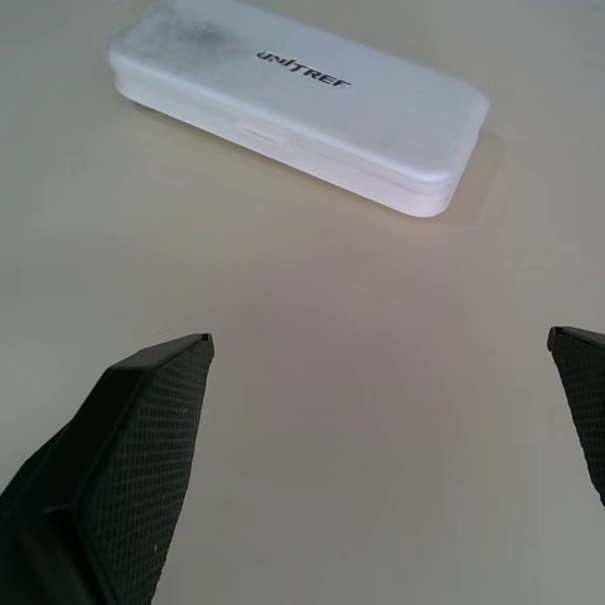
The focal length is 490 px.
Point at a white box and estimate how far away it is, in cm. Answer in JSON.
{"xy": [298, 101], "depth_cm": 22.2}
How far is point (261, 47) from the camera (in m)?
0.238
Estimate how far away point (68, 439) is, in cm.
6.1
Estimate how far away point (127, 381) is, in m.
0.070
